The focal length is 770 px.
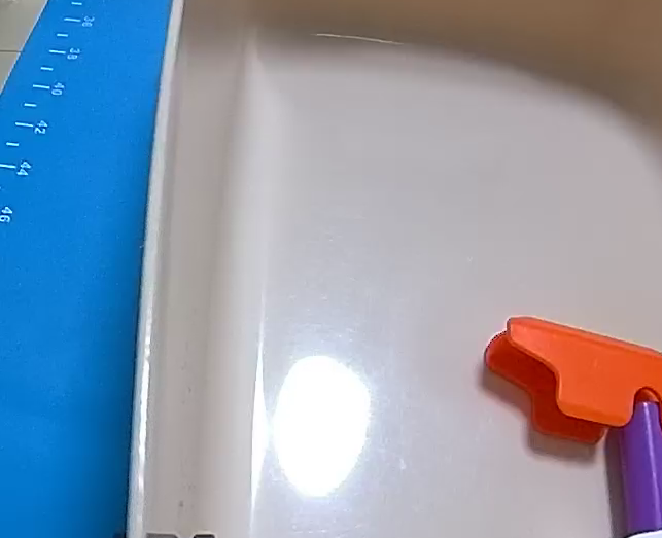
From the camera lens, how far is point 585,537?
0.216 meters

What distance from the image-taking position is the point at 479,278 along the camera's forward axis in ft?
0.846

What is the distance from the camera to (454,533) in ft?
0.692

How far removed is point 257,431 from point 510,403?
0.081 metres

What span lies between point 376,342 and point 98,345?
85mm

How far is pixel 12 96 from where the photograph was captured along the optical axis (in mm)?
269

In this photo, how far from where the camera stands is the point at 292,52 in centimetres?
29.3

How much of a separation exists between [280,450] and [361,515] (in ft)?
0.098

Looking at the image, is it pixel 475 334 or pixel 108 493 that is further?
pixel 475 334

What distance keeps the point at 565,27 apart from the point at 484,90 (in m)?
0.047

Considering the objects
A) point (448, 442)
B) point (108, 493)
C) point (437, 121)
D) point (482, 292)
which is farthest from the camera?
point (437, 121)

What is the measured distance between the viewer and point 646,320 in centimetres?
26.1

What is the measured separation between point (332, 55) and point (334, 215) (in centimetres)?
7.6

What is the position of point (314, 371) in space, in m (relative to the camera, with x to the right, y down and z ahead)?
(-0.005, 0.031, 0.229)

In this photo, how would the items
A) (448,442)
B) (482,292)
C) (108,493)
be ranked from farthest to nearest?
(482,292) > (448,442) > (108,493)

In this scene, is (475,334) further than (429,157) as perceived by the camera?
No

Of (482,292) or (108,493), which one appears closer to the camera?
(108,493)

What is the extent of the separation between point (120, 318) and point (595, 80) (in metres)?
0.220

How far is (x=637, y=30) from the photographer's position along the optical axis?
294mm

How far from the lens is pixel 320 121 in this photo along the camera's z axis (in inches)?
11.04

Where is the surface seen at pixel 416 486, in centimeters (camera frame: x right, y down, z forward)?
(2.6, 6.2, 21.6)

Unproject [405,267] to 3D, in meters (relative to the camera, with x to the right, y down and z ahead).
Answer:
(0.025, -0.001, 0.255)

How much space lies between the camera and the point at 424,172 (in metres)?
0.277
